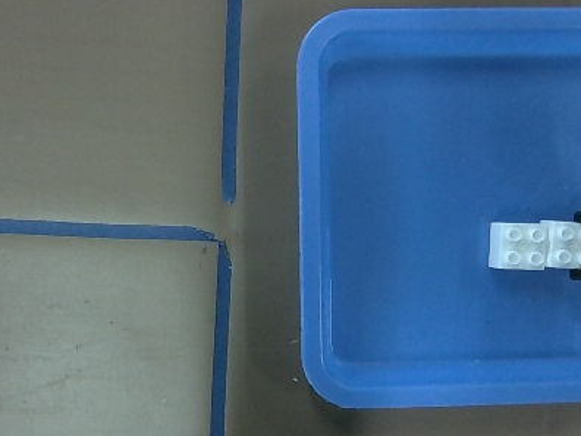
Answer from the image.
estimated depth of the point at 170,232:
0.48 m
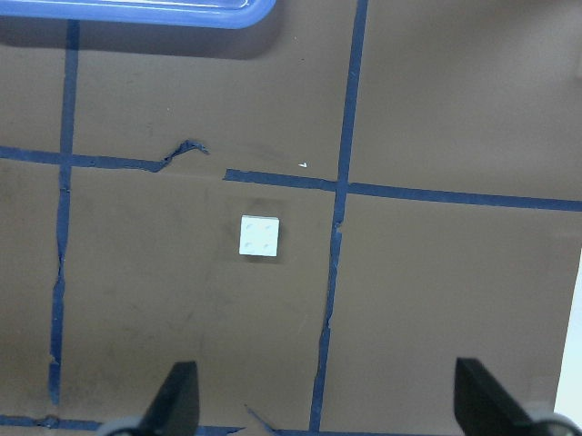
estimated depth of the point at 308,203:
0.37 m
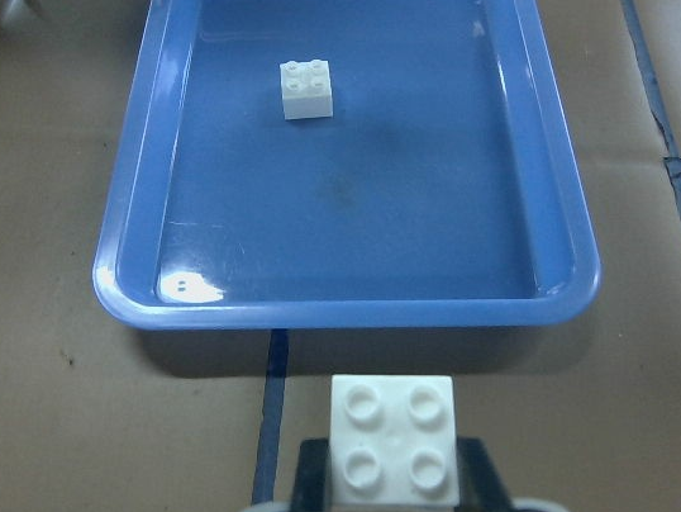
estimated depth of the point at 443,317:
0.29 m
